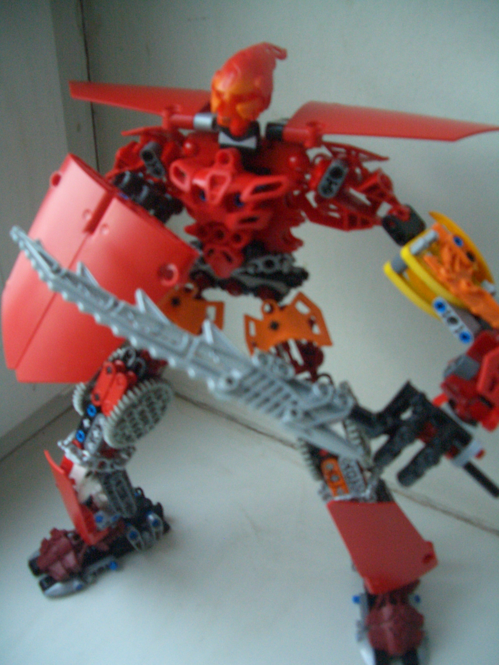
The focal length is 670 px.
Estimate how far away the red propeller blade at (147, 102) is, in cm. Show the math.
Endpoints: (70, 93), (209, 103)
Physical size ≈ 6.6 cm
Size in the image = √((209 - 70)² + (103 - 93)²) = 139 px
Depth = focal length × physical size / size in the image = 670 × 6.6 / 139 = 31.8 cm
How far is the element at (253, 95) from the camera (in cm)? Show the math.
Endpoints: (265, 42), (231, 135)
Physical size ≈ 4.1 cm
Size in the image = √((265 - 231)² + (135 - 42)²) = 99 px
Depth = focal length × physical size / size in the image = 670 × 4.1 / 99 = 27.7 cm
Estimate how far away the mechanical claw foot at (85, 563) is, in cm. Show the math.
Endpoints: (34, 575), (161, 505)
Physical size ≈ 7.6 cm
Size in the image = √((161 - 34)² + (575 - 505)²) = 145 px
Depth = focal length × physical size / size in the image = 670 × 7.6 / 145 = 35.1 cm
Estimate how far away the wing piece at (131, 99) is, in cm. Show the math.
Endpoints: (70, 94), (208, 104)
Physical size ≈ 6.6 cm
Size in the image = √((208 - 70)² + (104 - 94)²) = 138 px
Depth = focal length × physical size / size in the image = 670 × 6.6 / 138 = 32.0 cm
